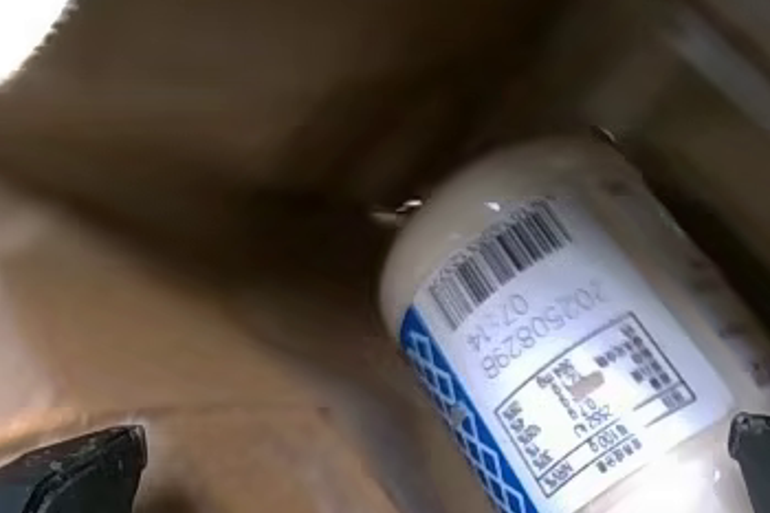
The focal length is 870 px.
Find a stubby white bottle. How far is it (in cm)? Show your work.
Position in the image: (588, 359)
Opposite edges: (493, 503), (764, 334)
Span in pixels = √((764 - 493)² + (503 - 334)²) = 319 px
Physical span ≈ 4.5 cm
Distance = focal length · physical span / span in pixels = 870 · 4.5 / 319 = 12.3 cm
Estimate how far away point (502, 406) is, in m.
0.124
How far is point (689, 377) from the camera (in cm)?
11.4
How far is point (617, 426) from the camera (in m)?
0.114
